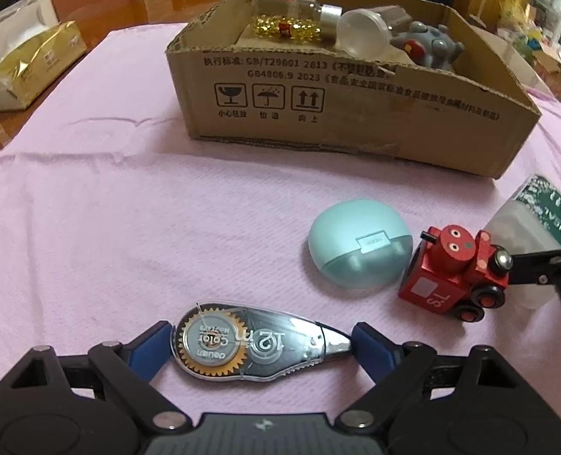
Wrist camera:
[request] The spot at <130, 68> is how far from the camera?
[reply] 29.3 cm
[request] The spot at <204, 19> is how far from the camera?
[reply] 20.4 cm
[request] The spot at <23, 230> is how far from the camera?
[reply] 17.8 cm
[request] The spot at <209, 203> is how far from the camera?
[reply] 19.4 cm
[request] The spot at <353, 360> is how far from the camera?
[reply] 14.4 cm
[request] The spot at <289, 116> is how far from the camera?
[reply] 19.9 cm
